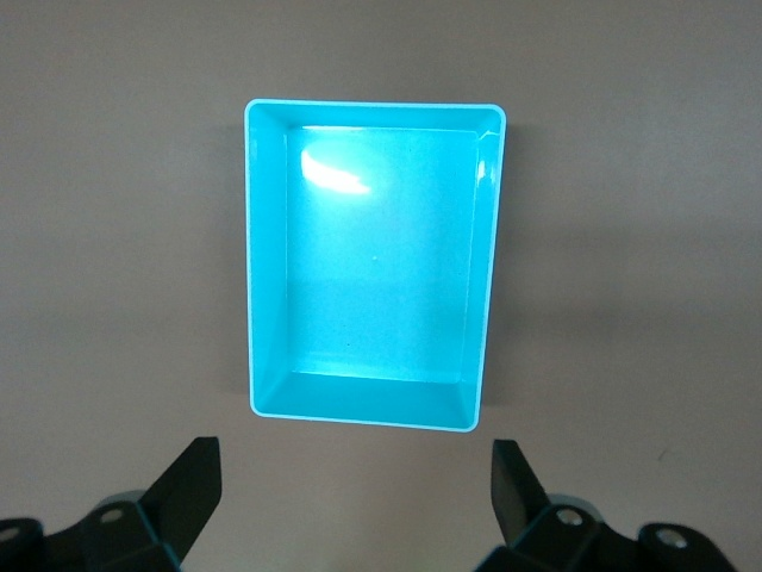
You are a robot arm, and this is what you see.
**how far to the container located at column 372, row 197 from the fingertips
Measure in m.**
0.408 m

